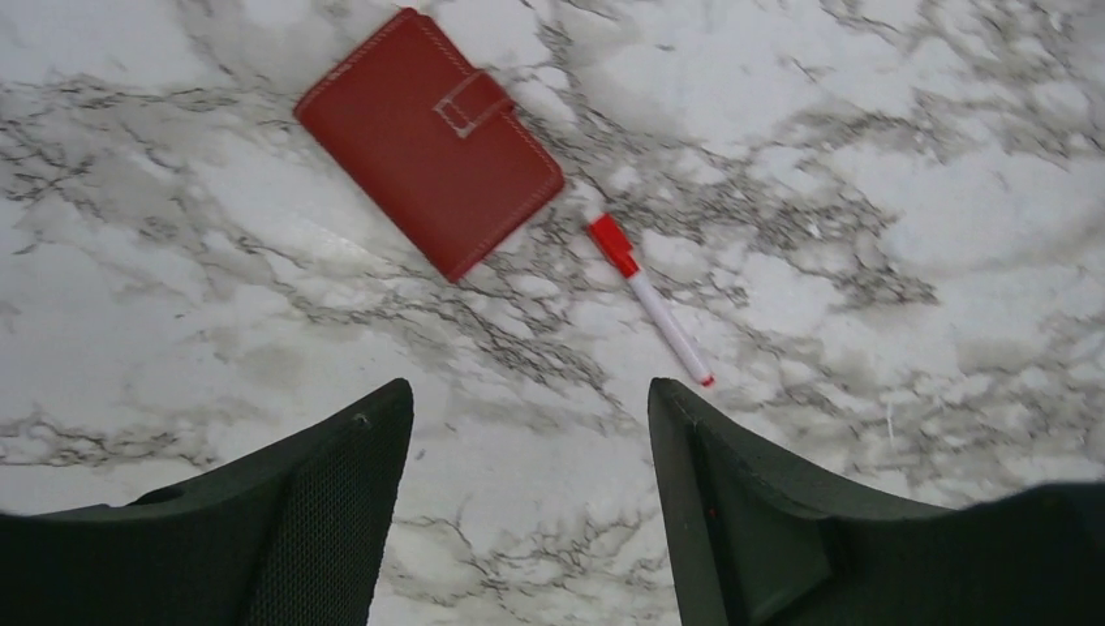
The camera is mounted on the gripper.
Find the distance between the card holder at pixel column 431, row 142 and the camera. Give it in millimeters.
251 mm, roughly.
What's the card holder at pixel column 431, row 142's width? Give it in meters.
I'd estimate 0.104 m.
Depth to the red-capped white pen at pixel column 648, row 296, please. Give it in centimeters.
Somewhere near 28.7 cm.
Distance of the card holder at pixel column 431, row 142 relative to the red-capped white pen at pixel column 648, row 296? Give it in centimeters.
About 12.7 cm.
